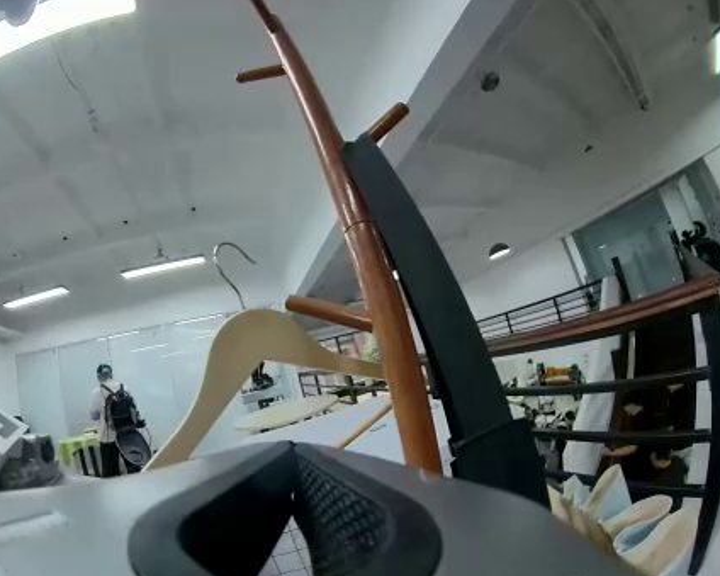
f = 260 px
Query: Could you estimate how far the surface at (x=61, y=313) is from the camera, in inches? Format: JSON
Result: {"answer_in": 105.6}
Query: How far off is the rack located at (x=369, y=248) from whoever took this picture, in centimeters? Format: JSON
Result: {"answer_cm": 22.9}
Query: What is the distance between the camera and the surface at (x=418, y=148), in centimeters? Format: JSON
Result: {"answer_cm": 335.7}
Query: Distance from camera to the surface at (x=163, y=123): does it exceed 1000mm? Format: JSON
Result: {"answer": true}
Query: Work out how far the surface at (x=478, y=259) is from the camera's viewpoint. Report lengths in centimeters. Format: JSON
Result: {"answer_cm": 595.4}
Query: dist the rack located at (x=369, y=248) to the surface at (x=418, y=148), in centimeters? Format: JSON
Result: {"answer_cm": 371.2}
